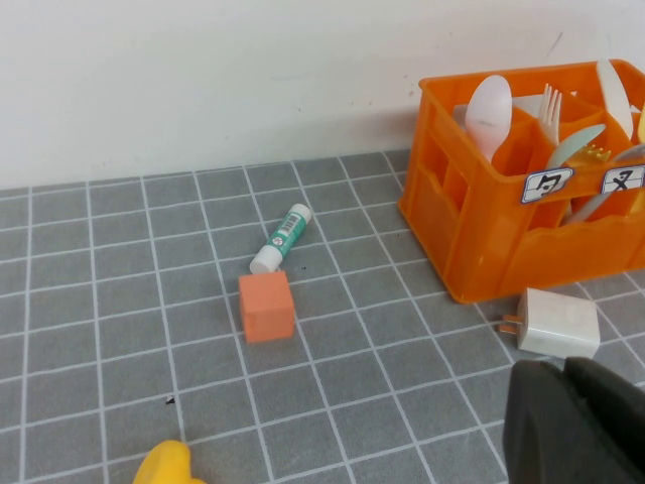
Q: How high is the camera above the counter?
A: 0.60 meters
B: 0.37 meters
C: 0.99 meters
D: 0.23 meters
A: B: 0.37 meters
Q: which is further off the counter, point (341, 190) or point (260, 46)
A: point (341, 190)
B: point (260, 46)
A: B: point (260, 46)
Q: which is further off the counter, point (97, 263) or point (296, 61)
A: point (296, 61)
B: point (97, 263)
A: A: point (296, 61)
